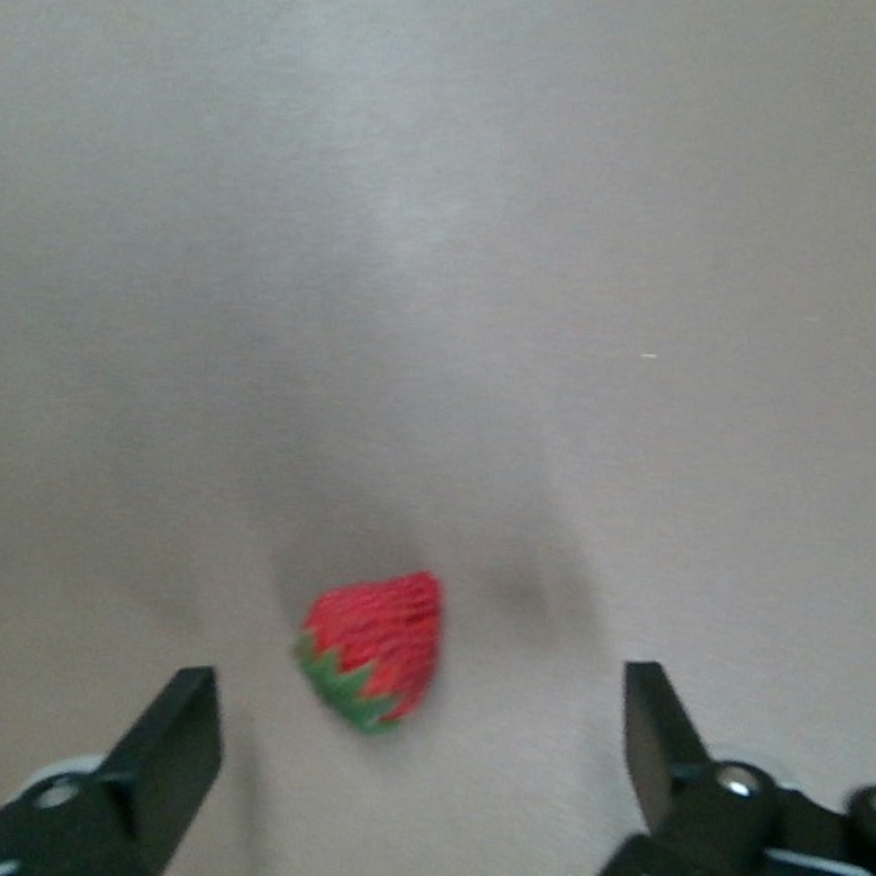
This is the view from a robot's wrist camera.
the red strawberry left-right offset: Left 1.2 centimeters
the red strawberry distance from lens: 16.3 centimeters
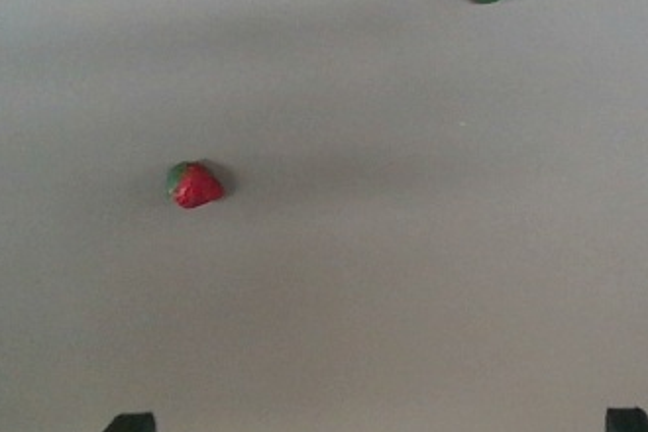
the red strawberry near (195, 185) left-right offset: Left 15.3 centimeters
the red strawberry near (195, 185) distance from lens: 53.4 centimeters
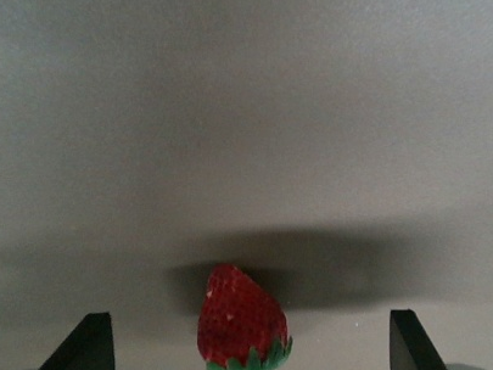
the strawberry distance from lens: 15.4 centimeters
